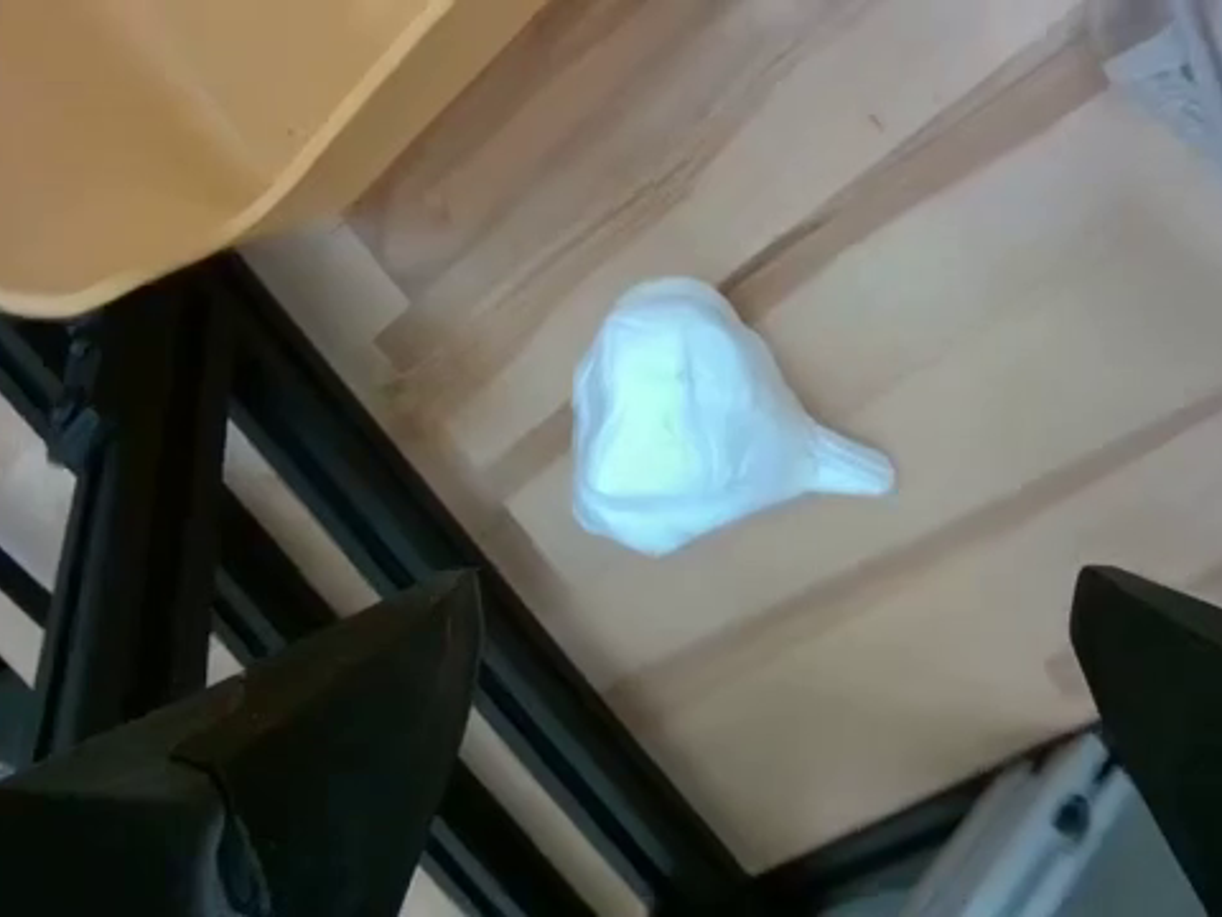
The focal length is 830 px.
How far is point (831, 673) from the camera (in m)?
0.23
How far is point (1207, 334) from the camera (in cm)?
17.7
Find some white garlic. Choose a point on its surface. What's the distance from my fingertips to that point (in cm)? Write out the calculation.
Where the fingertips would meet: pixel (779, 611), depth ≈ 11.0 cm
White garlic: pixel (693, 419), depth ≈ 18.2 cm
Forward = object depth - fingertip depth = 18.2 - 11.0 = 7.2 cm
Right of the fingertips ≈ -1.2 cm
Down from the fingertips ≈ -3.0 cm
Total distance = √(forward² + right² + down²) = √(7.2² + (-1.2)² + (-3.0)²) = 7.9 cm
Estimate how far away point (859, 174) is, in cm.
18.3
